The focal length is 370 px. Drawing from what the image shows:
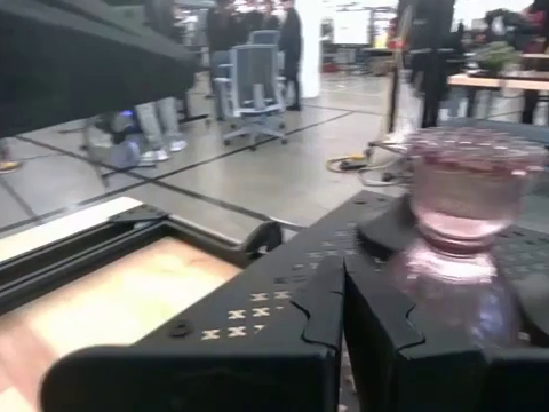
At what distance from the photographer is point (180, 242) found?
50.9 centimetres

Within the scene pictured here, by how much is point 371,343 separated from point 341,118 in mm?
5117

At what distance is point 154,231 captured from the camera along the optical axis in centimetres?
51.4

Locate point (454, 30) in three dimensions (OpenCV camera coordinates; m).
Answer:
(1.365, -1.332, 2.713)

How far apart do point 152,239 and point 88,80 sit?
1.378ft

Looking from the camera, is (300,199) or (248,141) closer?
(300,199)

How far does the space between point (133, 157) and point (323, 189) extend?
1659mm

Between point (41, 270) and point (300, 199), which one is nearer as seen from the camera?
point (41, 270)

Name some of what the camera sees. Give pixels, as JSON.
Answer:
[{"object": "pink glass cup", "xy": [469, 184]}]

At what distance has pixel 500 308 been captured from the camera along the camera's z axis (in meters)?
0.110

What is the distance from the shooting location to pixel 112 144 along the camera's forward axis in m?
3.209

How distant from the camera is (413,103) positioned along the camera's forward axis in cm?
346.4

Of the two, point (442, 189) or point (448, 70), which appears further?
point (448, 70)

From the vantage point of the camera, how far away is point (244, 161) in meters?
3.521

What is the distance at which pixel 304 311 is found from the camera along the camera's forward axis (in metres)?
0.070

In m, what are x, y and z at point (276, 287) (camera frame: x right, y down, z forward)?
(0.001, 0.041, 0.188)

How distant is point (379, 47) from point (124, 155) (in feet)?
7.677

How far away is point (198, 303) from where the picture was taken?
18.0 centimetres
